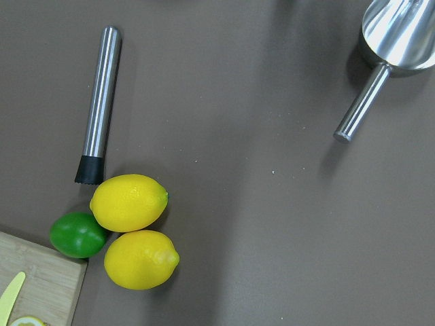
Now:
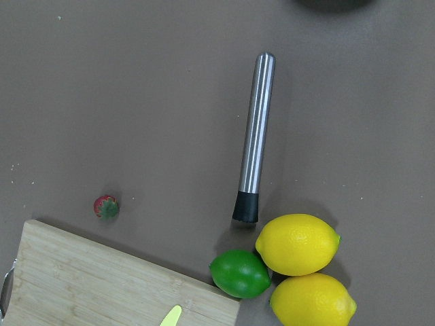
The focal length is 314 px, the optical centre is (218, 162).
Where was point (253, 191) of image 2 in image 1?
[95, 155]
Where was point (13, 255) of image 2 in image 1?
out of view
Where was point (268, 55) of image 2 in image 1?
[112, 28]
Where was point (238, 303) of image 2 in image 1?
[80, 265]
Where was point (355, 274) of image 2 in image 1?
[192, 233]
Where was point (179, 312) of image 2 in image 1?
[22, 279]
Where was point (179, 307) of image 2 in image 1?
[23, 273]
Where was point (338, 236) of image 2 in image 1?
[165, 193]
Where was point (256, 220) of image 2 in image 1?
[97, 183]
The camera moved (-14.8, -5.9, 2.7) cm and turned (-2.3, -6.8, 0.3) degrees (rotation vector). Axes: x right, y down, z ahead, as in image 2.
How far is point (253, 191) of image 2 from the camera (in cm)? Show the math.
Match in image 1: (95, 155)
Lens distortion: small
Corrected for the turn = (95, 155) rotated by (2.3, 6.8, -0.3) degrees = (136, 143)
Shift in x = 136 - 253 = -117 px
Pixels from centre = 136 - 218 = -82 px
Depth = (focal length · move right - pixels from centre · move ahead) / shift = (314 · (-14.8) - (-82) · 2.7) / (-117) = (-4647.2 - (-221.4)) / (-117) = -4425.8 / (-117) = 37.8 cm
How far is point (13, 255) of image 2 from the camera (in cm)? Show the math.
Match in image 1: out of view, so can't triangulate
Depth by eye ≈ 48.0 cm
